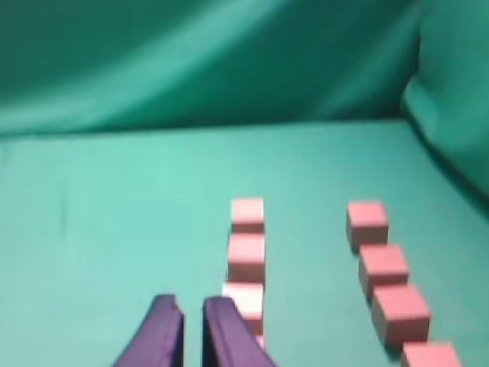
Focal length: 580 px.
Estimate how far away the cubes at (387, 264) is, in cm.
40.6
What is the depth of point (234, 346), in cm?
9.3
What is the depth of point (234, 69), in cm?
66.4
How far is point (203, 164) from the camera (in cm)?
61.7
